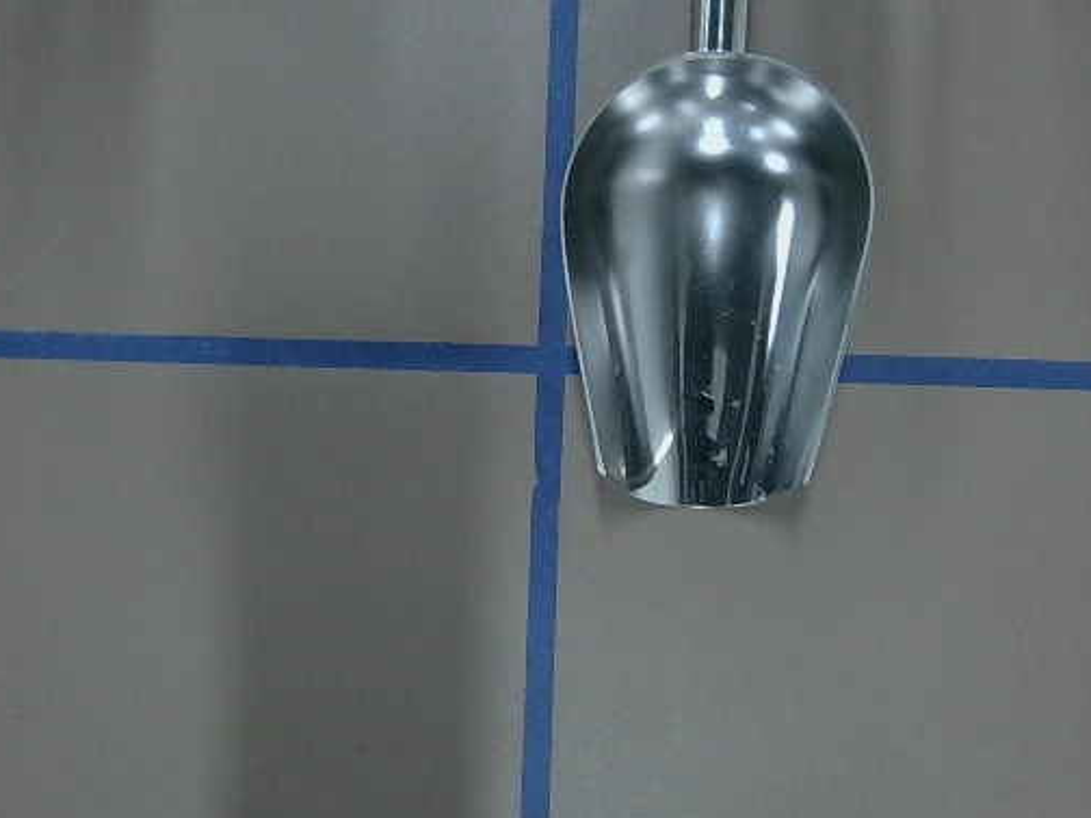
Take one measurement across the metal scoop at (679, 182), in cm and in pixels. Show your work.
Physical size: about 9.4 cm
Endpoints: (566, 182), (871, 182)
Size in pixels = 871 - 566 = 305 px
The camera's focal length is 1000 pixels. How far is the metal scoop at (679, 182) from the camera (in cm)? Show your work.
Depth = focal length * physical size / size in pixels = 1000 * 9.4 / 305 = 30.8 cm
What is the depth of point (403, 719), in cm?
35.1
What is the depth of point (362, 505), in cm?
35.4
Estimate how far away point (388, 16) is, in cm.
36.0
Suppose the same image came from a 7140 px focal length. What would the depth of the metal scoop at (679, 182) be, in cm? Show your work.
Depth = focal length * physical size / size in pixels = 7140 * 9.4 / 305 = 220.1 cm
